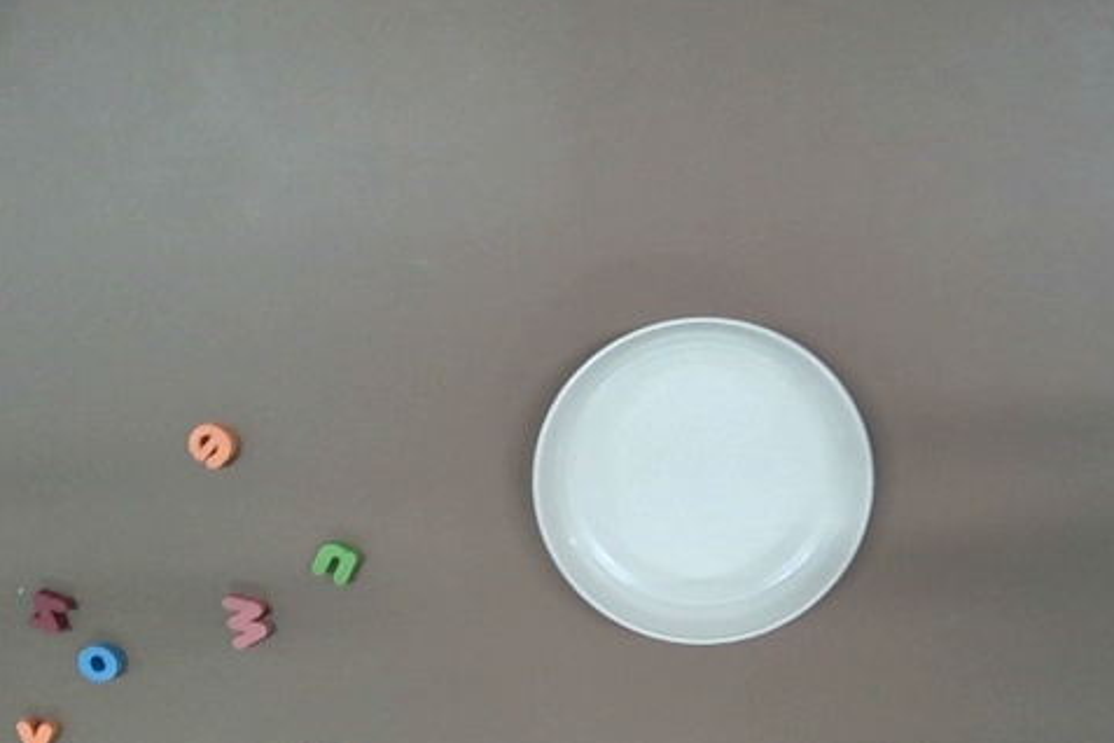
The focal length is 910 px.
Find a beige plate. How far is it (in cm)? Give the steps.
Position in the image: (704, 482)
Edges: (531, 481), (874, 481)
Span in the image = 874 − 531 = 343 px
Actual span ≈ 20.2 cm
Distance = focal length × actual span / span in the image = 910 × 20.2 / 343 = 53.6 cm
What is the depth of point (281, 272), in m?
0.53
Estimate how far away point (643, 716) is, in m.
0.59
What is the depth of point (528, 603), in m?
0.57
